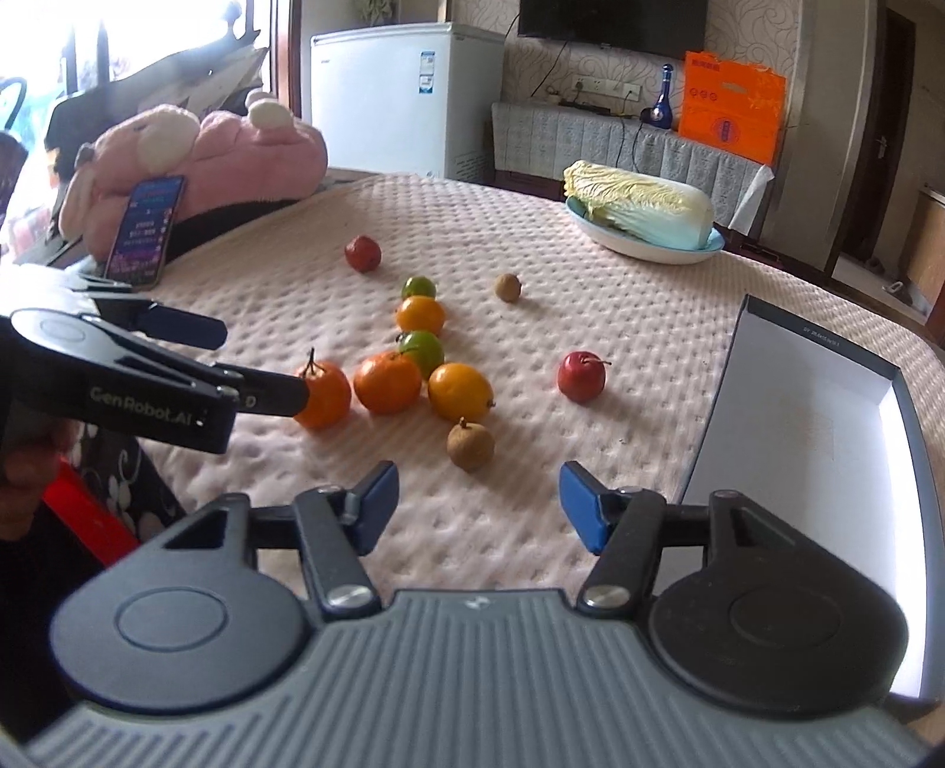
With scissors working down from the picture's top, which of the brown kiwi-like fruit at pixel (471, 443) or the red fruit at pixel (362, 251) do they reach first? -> the red fruit
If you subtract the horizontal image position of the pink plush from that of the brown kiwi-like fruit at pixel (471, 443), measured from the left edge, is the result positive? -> yes
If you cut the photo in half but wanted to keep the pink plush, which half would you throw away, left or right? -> right
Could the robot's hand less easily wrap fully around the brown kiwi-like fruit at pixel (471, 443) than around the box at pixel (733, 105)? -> no
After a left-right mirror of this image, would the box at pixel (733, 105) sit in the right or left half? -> left
